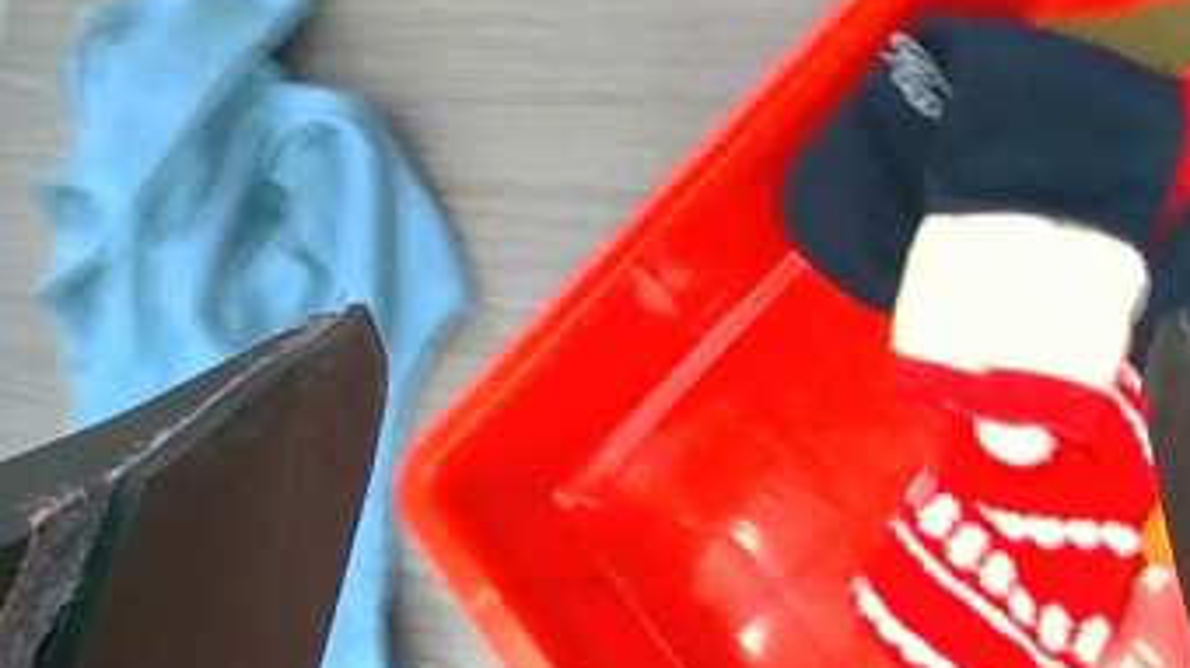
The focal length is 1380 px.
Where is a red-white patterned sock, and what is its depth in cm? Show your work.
Pixel: (999, 578)
Edges: (919, 482), (1123, 618)
Apparent size = sqrt((1123 - 919)^2 + (618 - 482)^2) = 245 px
Actual size: about 7.6 cm
Depth = focal length * actual size / apparent size = 1380 * 7.6 / 245 = 42.8 cm
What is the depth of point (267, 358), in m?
0.123
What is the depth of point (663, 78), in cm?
55.5
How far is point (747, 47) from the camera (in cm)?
54.6
